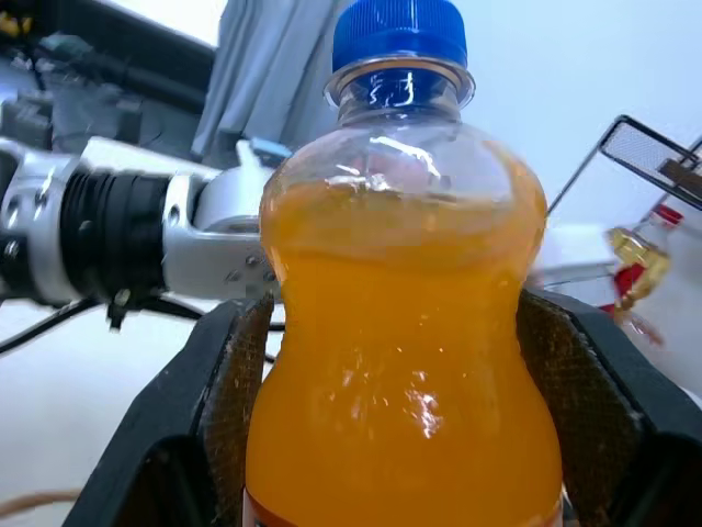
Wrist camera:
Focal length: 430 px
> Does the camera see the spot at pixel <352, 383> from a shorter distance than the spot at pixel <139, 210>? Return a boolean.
true
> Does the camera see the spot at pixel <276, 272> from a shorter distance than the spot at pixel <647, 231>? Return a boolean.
true
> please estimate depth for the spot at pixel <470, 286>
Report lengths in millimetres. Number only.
78
